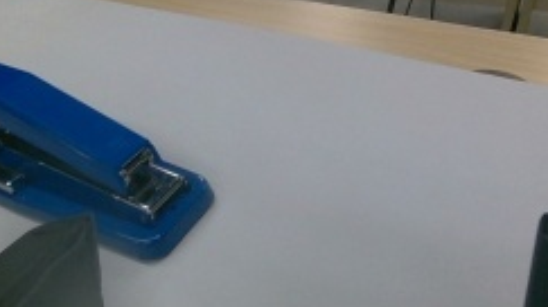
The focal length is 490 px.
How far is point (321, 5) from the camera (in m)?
0.428
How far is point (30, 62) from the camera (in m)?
0.357
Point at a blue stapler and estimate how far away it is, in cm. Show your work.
Pixel: (59, 163)
Opposite edges: (39, 216), (92, 109)
Span in the image = sqrt((92 - 39)**2 + (216 - 109)**2) = 119 px
Real span ~ 5.7 cm
Depth = focal length * real span / span in the image = 490 * 5.7 / 119 = 23.5 cm
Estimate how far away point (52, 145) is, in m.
0.211
